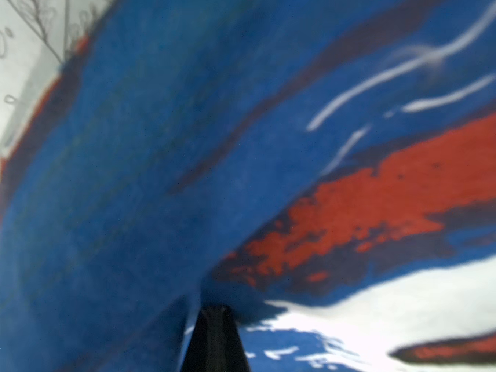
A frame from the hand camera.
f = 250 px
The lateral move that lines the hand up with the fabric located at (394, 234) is 0.046 meters right.
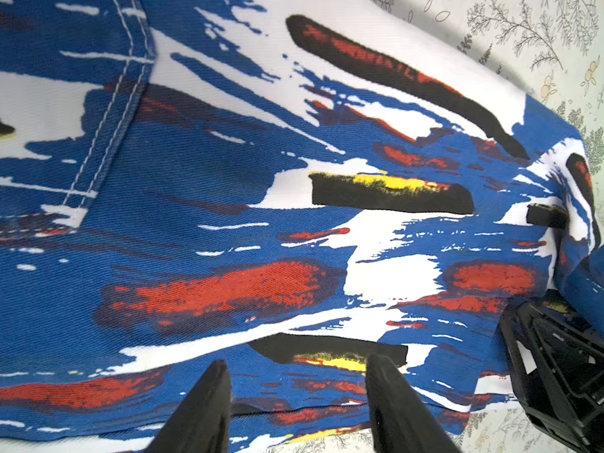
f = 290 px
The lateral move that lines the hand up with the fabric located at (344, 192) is 0.029 meters right.
